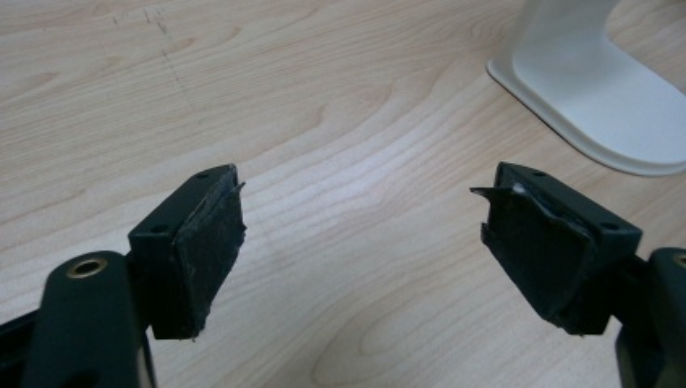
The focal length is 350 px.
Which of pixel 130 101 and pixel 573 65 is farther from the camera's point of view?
pixel 573 65

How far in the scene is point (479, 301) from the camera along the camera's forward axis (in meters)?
0.161

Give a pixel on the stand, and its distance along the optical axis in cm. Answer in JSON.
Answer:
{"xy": [601, 97], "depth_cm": 23.1}

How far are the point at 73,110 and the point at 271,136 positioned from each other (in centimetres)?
11.3

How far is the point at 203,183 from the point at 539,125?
217mm

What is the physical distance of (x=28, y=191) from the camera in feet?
0.553

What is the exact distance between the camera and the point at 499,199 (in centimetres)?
9.9

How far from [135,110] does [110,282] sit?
171 millimetres

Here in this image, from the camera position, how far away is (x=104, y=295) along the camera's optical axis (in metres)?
0.061

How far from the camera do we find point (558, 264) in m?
0.078

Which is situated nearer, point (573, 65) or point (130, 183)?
point (130, 183)

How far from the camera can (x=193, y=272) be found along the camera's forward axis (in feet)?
0.246

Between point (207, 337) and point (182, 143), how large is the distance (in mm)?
106

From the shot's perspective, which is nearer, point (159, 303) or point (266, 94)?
point (159, 303)

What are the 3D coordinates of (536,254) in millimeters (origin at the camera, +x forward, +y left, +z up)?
(86, -47, -15)

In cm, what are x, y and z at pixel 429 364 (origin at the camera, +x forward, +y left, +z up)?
(14.4, -3.6, -7.0)

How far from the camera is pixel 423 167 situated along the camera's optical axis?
199mm

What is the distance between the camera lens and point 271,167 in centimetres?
19.0
